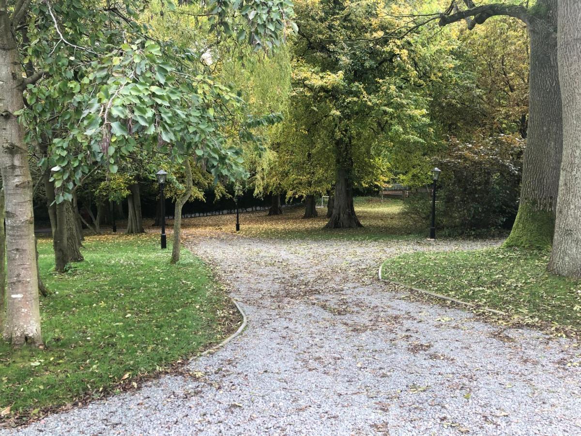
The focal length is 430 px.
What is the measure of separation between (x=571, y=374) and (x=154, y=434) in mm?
3782

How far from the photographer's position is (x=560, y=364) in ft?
14.2

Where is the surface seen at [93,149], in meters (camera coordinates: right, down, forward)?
(-1.28, -0.45, 2.80)

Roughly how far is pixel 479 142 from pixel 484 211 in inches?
101

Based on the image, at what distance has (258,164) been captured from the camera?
14227mm

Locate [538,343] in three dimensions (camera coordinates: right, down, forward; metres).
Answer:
(2.82, 1.43, 4.91)

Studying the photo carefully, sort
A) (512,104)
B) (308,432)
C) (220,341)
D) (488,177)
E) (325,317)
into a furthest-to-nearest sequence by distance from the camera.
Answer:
(512,104), (488,177), (325,317), (220,341), (308,432)

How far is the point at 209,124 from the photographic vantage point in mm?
3826

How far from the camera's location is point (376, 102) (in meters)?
14.4

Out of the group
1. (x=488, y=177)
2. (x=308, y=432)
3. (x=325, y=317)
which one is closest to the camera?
(x=308, y=432)

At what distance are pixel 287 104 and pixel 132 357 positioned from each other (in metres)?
10.8

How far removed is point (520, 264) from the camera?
8.19 metres

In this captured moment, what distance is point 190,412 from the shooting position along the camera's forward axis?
3.50 m

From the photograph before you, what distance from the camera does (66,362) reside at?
4281 millimetres

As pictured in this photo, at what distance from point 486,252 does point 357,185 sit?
1037cm

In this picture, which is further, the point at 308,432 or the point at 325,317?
the point at 325,317

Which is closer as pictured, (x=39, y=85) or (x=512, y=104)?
(x=39, y=85)

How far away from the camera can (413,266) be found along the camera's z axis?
950 cm

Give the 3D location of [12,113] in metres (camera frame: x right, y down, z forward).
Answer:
(-2.73, -1.02, 4.22)

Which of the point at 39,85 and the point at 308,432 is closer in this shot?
the point at 308,432

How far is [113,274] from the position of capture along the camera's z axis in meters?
9.28

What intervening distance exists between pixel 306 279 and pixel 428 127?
9.85 m

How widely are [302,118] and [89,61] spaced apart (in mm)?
12587
